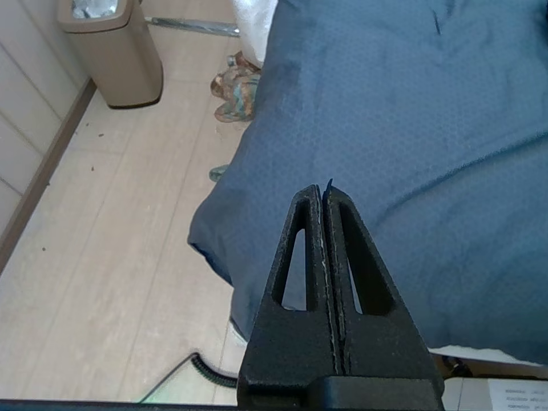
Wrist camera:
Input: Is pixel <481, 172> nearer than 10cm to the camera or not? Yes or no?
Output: No
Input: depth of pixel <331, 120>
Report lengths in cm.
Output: Approximately 34cm.
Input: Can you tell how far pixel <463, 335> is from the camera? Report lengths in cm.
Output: Its depth is about 41cm.
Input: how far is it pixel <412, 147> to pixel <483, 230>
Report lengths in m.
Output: The distance is about 0.09m.
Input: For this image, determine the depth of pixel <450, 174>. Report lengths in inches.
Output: It's about 13in away.
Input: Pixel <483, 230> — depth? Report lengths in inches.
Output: 12in from the camera.
